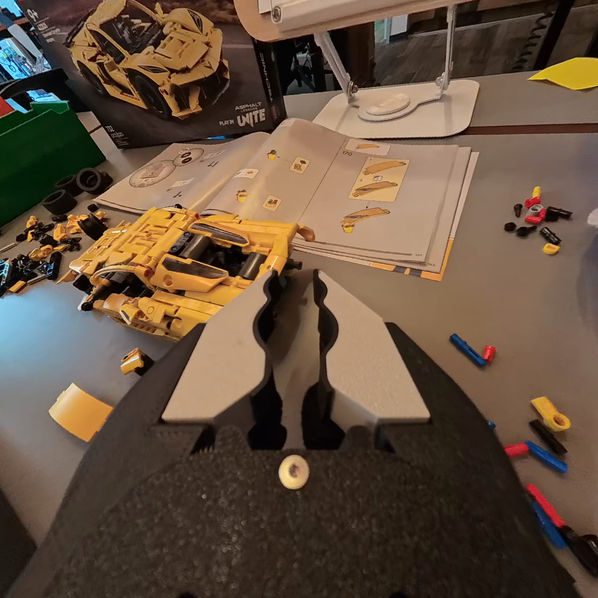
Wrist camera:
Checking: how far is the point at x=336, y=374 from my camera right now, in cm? 7.5 cm
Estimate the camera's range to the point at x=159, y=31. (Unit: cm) 36.7 cm
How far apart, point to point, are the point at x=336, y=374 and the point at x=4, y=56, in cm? 509.1 cm
